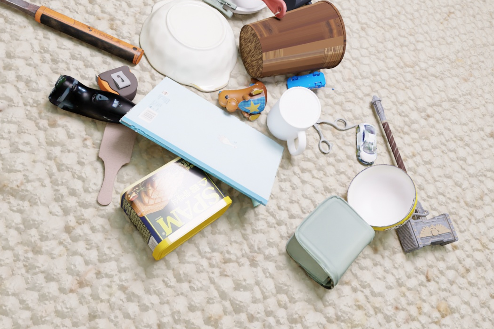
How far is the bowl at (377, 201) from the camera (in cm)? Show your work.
Edges: (346, 197), (417, 197)
Actual span ≈ 12.5 cm
Span in the image = 417 - 346 = 71 px
Focal length ≈ 430 px
Depth = focal length * actual span / span in the image = 430 * 12.5 / 71 = 75.7 cm
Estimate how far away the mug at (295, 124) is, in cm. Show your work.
Edges: (316, 95), (289, 153)
Actual span ≈ 11.3 cm
Span in the image = sqrt((316 - 289)^2 + (153 - 95)^2) = 64 px
Depth = focal length * actual span / span in the image = 430 * 11.3 / 64 = 75.9 cm
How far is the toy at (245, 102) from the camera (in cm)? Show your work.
Edges: (218, 99), (267, 99)
Actual span ≈ 9.1 cm
Span in the image = 267 - 218 = 49 px
Depth = focal length * actual span / span in the image = 430 * 9.1 / 49 = 79.9 cm
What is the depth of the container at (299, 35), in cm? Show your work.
Edges: (239, 46), (345, 31)
Actual span ≈ 20.6 cm
Span in the image = sqrt((345 - 239)^2 + (46 - 31)^2) = 107 px
Depth = focal length * actual span / span in the image = 430 * 20.6 / 107 = 82.8 cm
